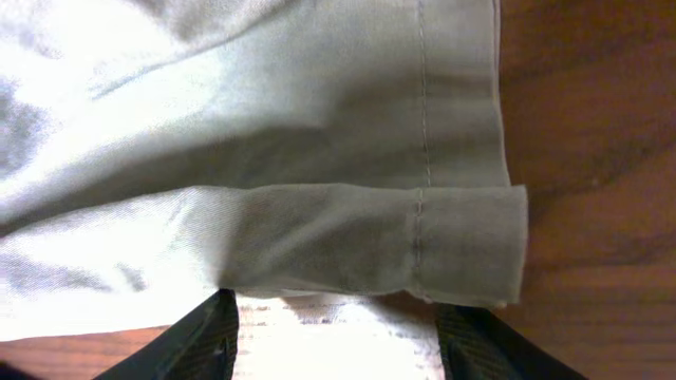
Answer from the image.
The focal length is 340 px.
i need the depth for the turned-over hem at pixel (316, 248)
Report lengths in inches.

3.8 inches

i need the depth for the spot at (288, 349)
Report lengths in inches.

4.3 inches

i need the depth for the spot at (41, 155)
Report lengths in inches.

4.8 inches

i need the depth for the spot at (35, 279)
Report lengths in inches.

5.0 inches

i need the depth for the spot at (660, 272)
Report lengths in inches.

3.2 inches

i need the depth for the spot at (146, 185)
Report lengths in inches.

4.5 inches

